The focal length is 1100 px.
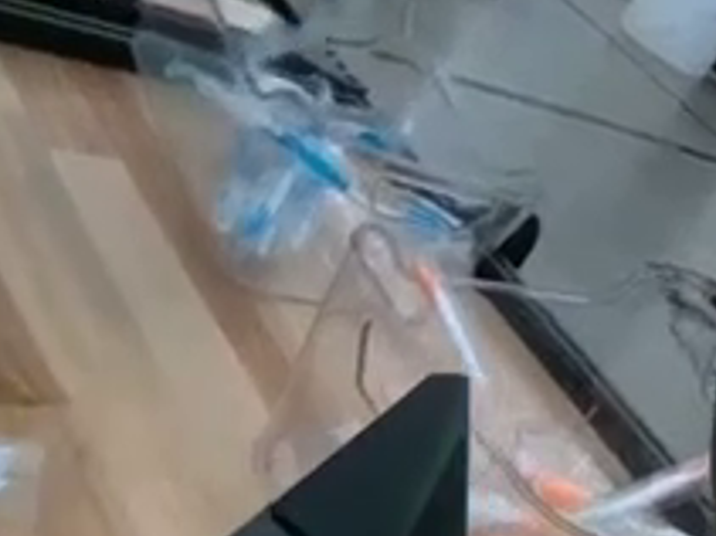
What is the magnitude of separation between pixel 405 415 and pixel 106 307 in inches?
16.51

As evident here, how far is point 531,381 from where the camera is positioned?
25.39 inches

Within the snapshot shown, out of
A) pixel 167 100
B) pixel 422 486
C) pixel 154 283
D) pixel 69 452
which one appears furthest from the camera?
pixel 167 100

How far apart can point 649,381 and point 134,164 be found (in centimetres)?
258.1

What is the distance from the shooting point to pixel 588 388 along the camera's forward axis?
0.656m

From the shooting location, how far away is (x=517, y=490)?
501mm

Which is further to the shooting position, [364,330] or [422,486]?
[364,330]

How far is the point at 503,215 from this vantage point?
28.66 inches

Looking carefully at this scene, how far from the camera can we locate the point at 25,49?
0.661m

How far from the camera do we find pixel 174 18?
2.445ft

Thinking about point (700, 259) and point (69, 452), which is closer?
point (69, 452)

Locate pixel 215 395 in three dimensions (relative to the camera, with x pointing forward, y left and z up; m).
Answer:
(0.489, 0.060, -0.054)

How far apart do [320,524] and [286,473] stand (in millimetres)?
400

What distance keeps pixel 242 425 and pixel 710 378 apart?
9.758 feet

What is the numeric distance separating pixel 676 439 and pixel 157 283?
31.2 centimetres

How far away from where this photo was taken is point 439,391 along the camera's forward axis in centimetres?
10.2

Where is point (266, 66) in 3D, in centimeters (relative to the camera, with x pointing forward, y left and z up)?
(72.1, 5.7, 13.1)

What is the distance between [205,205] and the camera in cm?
61.7

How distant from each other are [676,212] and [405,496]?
456.4 centimetres

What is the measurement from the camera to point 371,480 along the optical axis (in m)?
0.081

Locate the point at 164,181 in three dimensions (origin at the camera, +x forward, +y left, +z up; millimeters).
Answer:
(617, 103, 48)

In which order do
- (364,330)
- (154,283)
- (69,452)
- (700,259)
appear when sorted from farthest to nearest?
1. (700,259)
2. (154,283)
3. (364,330)
4. (69,452)

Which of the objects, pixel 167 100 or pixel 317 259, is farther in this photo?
pixel 167 100
